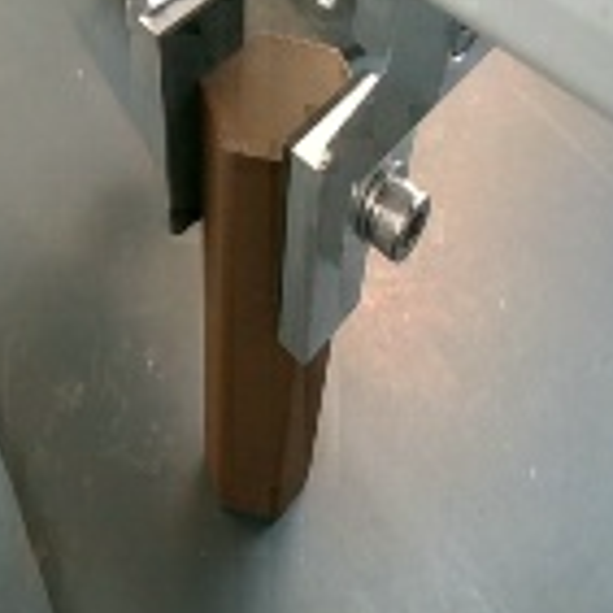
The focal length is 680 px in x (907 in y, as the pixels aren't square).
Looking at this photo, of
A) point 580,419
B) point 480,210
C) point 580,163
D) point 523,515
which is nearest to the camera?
point 523,515

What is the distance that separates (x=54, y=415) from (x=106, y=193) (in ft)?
0.266

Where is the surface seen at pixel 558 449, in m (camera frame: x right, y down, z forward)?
(0.079, 0.035, 0.223)

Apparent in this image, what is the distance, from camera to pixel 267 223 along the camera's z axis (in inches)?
5.29

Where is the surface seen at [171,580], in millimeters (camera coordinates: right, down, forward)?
(-38, 59, 187)

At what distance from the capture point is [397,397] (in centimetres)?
22.7

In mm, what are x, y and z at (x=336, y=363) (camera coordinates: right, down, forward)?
(10, 15, 232)

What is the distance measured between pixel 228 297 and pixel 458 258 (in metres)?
0.137

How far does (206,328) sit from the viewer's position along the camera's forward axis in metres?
0.160

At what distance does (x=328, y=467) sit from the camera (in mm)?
211

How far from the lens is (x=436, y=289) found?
0.254 meters

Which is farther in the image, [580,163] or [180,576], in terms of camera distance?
[580,163]

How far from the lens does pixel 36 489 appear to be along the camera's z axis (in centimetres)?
19.6

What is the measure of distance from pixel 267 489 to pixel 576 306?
0.132 metres

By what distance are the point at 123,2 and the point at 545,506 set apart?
257mm

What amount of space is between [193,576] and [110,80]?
18.4cm

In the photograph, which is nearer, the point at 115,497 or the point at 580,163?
the point at 115,497

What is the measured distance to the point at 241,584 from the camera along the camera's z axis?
18.8cm

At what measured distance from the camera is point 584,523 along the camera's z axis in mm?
210

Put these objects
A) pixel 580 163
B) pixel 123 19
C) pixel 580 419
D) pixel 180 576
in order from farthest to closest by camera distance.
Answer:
1. pixel 123 19
2. pixel 580 163
3. pixel 580 419
4. pixel 180 576

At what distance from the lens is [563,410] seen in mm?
231

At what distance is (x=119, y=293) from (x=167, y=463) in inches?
2.25

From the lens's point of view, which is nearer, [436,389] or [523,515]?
[523,515]
